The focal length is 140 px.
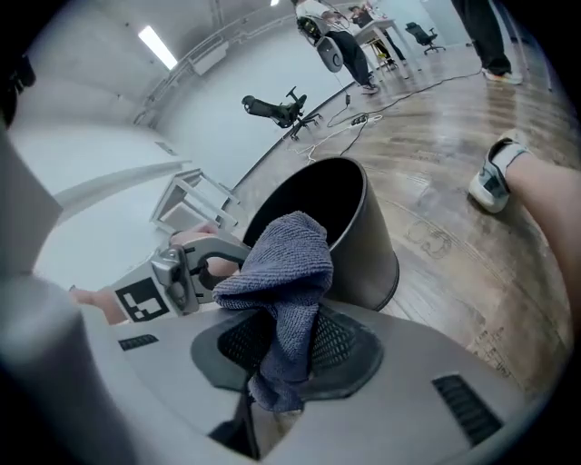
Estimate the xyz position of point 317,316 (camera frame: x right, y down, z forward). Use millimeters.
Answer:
(18, 54, 78)

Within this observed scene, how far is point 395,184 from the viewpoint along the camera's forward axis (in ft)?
1.197

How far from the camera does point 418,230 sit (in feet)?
0.840

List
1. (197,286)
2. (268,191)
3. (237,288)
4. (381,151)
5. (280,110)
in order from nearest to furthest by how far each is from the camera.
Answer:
(237,288)
(197,286)
(381,151)
(268,191)
(280,110)

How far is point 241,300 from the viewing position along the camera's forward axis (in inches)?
2.95

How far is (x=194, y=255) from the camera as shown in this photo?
0.525 feet

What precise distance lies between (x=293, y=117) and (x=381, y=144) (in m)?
1.860

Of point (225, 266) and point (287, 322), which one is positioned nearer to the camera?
point (287, 322)

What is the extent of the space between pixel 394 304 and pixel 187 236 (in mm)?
397

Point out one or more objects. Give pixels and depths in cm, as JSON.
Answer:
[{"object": "cloth", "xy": [282, 272], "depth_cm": 6.7}]

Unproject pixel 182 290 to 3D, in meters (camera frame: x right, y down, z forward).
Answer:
(-0.152, 0.085, 0.156)

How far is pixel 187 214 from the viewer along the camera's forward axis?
5.844 feet

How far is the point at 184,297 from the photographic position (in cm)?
15.8

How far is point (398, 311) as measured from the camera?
0.670 ft

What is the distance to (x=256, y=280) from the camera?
0.228 feet

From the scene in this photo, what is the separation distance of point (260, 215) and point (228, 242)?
0.102m

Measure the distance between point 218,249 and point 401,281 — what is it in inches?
13.62

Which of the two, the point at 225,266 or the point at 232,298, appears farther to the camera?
the point at 225,266
